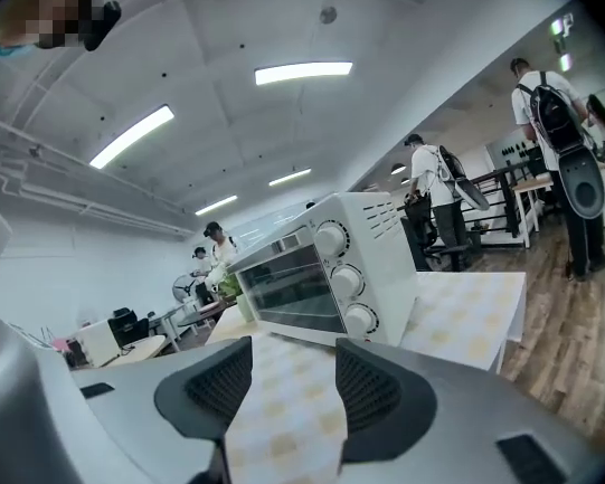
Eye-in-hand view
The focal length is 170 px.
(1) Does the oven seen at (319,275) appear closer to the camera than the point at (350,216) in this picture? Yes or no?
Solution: no
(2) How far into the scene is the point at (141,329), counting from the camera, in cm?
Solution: Looks like 126cm.
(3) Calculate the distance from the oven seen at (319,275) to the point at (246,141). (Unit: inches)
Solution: approx 187in
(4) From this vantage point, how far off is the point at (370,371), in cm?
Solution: Looks like 6cm.
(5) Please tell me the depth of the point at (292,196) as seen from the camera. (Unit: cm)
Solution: It's about 589cm away.
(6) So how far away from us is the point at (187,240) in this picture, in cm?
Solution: The depth is 545cm.
